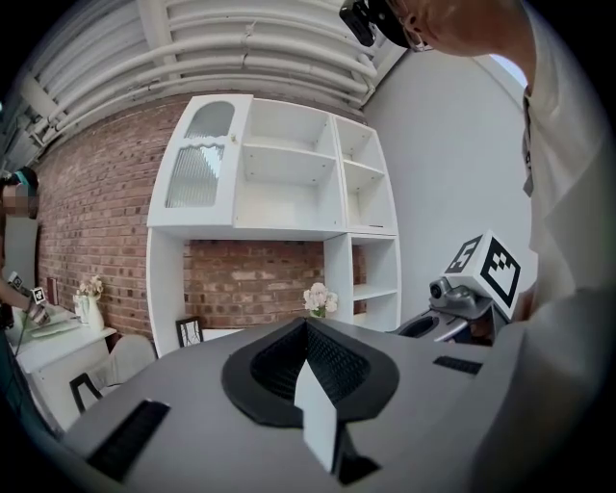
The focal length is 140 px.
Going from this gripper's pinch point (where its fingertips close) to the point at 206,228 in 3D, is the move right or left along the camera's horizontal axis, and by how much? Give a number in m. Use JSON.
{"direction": "left", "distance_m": 0.333}

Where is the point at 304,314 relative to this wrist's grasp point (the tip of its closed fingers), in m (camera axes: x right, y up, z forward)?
(-0.015, -0.322, 0.653)

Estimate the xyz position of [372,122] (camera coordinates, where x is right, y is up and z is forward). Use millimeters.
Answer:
(623, 1157, 1030)

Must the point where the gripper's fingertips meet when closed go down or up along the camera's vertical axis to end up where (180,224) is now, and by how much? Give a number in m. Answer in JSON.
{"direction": "up", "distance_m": 0.121}

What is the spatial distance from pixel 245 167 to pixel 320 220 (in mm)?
440

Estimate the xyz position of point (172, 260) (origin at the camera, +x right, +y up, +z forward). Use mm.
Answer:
(-538, -54, 463)

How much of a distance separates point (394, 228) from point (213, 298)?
3.127 ft

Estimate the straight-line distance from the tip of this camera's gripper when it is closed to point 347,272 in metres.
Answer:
0.460

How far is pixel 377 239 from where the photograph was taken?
2.009 feet

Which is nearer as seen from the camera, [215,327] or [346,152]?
[215,327]

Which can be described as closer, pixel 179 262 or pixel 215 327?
pixel 179 262

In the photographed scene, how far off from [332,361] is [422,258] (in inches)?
39.42

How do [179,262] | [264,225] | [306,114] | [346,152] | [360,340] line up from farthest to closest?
[346,152] > [306,114] > [179,262] > [264,225] > [360,340]

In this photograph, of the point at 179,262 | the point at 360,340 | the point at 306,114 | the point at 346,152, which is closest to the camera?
the point at 360,340

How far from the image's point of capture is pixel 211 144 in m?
0.405

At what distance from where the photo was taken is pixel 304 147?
794 millimetres

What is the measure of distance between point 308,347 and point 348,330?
0.039 m

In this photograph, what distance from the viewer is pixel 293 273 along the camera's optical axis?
0.767 metres

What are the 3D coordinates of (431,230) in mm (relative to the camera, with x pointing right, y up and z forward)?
(753, 99, 706)

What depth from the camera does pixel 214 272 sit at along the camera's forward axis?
0.650 metres

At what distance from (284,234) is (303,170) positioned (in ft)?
1.089

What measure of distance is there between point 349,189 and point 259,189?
0.521 m

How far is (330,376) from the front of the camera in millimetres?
73

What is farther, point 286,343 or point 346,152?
point 346,152

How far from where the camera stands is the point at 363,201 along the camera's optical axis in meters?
0.812

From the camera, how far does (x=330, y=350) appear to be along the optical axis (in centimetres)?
7.5

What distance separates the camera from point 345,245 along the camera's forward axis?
0.562 m
